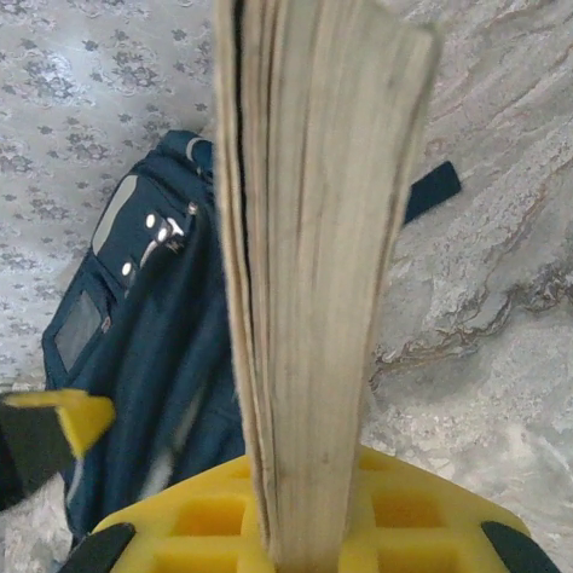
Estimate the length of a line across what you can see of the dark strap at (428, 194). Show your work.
Physical size ≈ 2.1 cm
Edges: (419, 180), (435, 206)
Apparent size = √((435 - 419)² + (206 - 180)²) = 31 px
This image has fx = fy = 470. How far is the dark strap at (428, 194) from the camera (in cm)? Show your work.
Depth = focal length · physical size / apparent size = 470 · 2.1 / 31 = 31.8 cm
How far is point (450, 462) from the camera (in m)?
0.270
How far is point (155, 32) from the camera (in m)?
0.469
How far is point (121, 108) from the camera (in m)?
0.525
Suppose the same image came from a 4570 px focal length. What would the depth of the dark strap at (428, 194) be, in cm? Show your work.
Depth = focal length · physical size / apparent size = 4570 · 2.1 / 31 = 309.6 cm
